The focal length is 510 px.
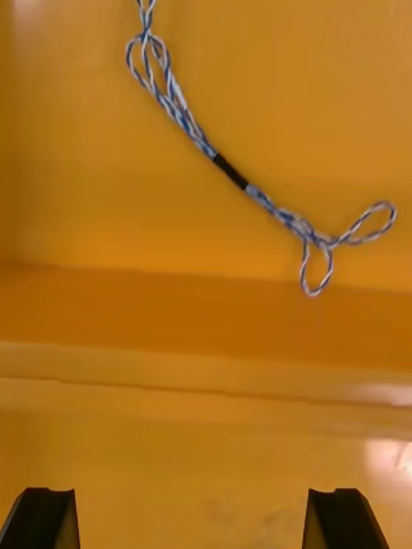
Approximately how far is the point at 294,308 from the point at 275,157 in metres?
0.07

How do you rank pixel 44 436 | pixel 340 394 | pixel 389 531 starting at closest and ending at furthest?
pixel 340 394, pixel 44 436, pixel 389 531

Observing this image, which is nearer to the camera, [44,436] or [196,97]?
[196,97]

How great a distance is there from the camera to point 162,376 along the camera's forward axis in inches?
7.53

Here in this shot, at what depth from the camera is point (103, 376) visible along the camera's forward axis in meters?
0.19

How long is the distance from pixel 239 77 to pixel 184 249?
80mm

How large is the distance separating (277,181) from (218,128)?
3.5cm

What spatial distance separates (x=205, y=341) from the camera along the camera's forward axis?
0.649 feet

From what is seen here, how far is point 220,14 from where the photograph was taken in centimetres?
20.0

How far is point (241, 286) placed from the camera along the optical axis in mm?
240

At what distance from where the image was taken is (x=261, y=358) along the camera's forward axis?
7.47 inches

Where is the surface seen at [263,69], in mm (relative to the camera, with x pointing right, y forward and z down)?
(24, 207, -84)

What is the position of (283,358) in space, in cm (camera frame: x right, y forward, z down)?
(2.8, 19.1, 3.1)

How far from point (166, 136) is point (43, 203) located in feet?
0.21

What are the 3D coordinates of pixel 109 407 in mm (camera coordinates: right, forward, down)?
(-37, 196, 51)

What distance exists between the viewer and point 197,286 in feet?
0.78

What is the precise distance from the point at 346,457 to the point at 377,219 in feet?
0.44

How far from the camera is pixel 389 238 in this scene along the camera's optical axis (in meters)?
0.23

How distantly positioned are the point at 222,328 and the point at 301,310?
4.0 cm

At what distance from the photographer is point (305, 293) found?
9.39 inches

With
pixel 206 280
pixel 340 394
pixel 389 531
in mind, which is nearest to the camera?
pixel 340 394

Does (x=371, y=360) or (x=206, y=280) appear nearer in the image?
(x=371, y=360)

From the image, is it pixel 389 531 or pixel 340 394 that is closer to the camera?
pixel 340 394
